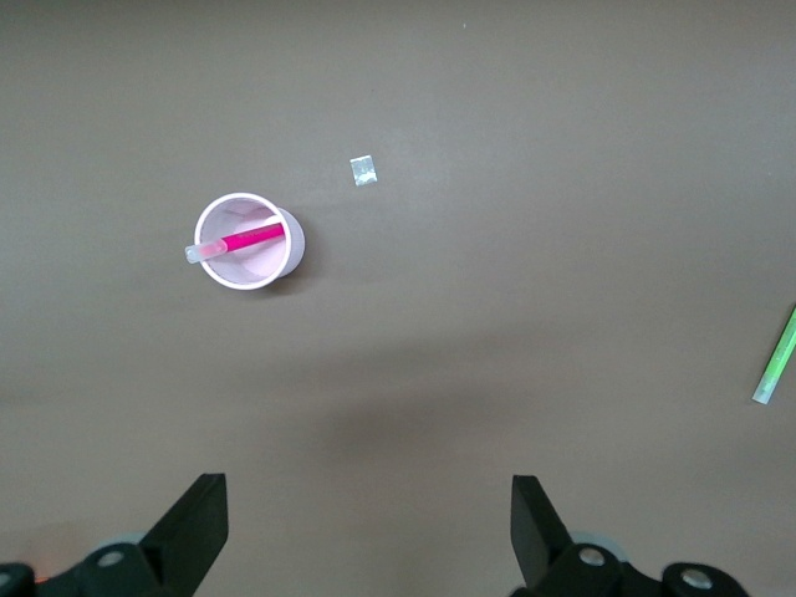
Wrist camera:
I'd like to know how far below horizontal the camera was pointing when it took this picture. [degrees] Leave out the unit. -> 83
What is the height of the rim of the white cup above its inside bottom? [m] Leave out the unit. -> 0.088
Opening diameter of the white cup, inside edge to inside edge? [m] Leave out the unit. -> 0.083
